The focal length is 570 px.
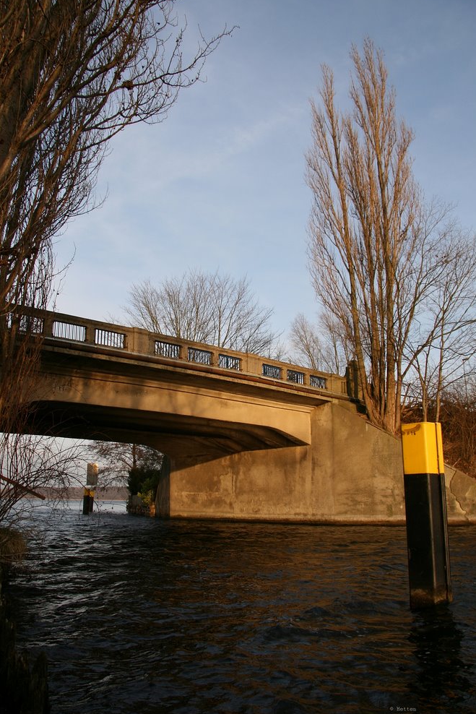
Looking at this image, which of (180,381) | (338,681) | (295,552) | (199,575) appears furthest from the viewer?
(180,381)

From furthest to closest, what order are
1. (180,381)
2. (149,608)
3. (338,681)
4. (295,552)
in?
(180,381), (295,552), (149,608), (338,681)

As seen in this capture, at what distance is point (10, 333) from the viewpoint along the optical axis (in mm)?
6946

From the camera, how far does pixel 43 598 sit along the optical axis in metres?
7.59

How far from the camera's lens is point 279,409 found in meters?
20.2

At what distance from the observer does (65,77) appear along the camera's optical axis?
689cm

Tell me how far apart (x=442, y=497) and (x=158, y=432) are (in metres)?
17.2

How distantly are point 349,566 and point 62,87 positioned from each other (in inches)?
345

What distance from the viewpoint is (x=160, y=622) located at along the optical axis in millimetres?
6249

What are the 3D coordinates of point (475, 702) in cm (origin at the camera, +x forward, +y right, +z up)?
(381, 161, -233)

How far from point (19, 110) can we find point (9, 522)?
4.85 metres

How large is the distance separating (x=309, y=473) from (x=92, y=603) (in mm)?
14538

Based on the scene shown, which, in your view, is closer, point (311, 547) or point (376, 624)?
point (376, 624)

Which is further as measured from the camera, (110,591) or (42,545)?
(42,545)

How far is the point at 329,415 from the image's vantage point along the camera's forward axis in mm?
21097

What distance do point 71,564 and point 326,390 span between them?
1232cm

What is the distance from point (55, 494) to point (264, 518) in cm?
1649

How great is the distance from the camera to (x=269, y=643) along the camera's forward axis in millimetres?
5360

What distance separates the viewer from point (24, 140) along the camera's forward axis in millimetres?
6594

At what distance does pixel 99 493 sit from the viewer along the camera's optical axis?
39.4 metres

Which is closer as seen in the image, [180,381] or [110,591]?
[110,591]

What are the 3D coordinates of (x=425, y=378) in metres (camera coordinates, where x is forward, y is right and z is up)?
(22.35, 7.39, -0.85)

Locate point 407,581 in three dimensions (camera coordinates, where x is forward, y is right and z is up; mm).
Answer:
(8377, 2510, -3332)
